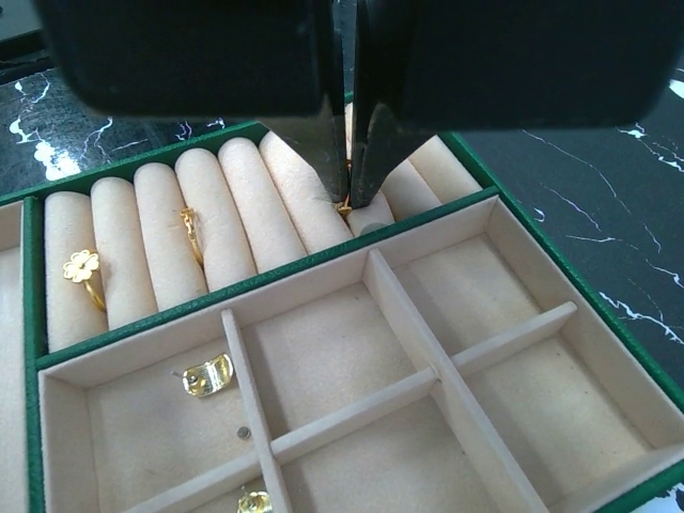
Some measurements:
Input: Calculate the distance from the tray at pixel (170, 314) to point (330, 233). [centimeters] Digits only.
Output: 5.3
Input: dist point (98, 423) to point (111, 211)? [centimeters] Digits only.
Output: 6.7
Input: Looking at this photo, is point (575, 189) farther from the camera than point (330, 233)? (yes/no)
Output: Yes
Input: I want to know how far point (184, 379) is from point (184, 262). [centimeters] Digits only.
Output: 3.5
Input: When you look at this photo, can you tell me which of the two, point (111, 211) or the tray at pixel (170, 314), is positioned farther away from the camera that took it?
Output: point (111, 211)
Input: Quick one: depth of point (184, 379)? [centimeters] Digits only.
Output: 12.1
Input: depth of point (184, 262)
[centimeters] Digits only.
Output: 12.9
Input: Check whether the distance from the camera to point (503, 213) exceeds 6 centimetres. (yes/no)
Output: Yes
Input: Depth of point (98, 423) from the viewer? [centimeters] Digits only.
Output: 11.8
